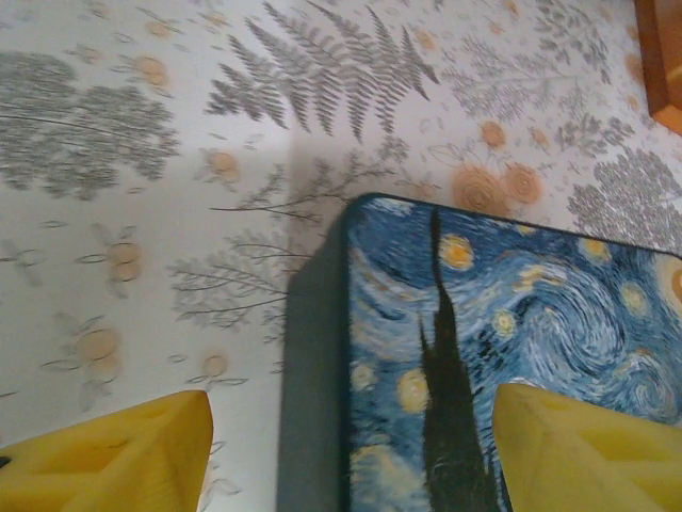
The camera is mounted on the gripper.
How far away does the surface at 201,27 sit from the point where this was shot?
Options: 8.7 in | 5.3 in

8.7 in

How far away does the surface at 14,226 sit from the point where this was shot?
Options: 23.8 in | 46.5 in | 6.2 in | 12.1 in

6.2 in

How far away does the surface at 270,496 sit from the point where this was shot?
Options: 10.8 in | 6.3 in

6.3 in

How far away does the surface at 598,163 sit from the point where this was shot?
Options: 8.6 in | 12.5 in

12.5 in

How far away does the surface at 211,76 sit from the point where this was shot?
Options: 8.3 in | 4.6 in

8.3 in

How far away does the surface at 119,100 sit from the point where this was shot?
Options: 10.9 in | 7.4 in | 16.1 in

7.4 in

